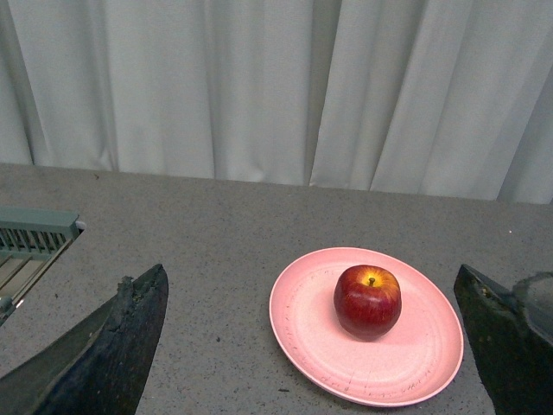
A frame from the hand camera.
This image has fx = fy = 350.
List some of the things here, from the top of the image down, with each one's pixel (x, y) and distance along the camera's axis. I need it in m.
gray curtain: [450, 98], 0.617 m
gray plastic rack: [31, 240], 0.599 m
red apple: [367, 302], 0.371 m
pink plate: [422, 354], 0.391 m

